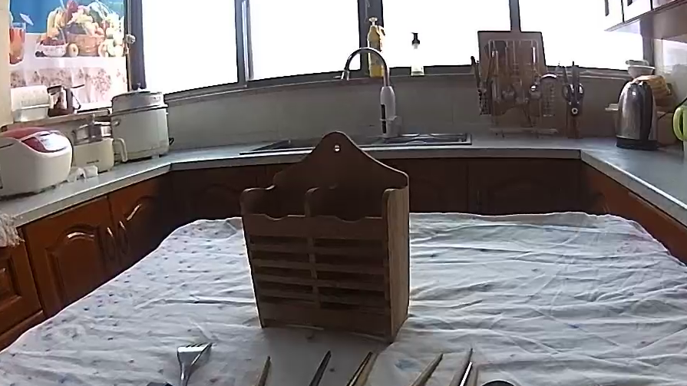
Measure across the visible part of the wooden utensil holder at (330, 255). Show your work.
Real size ≈ 19.1 cm
Edges: (324, 136), (325, 330)
Size in the image = √((325 - 324)² + (330 - 136)²) = 194 px
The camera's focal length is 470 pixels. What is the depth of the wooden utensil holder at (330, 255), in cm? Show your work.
Distance from the camera = focal length × real size / size in the image = 470 × 19.1 / 194 = 46.3 cm
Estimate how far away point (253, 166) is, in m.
1.55
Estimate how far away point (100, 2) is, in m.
1.89
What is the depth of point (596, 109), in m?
1.70
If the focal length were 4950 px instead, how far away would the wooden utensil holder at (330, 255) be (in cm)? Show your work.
Distance from the camera = focal length × real size / size in the image = 4950 × 19.1 / 194 = 487.3 cm
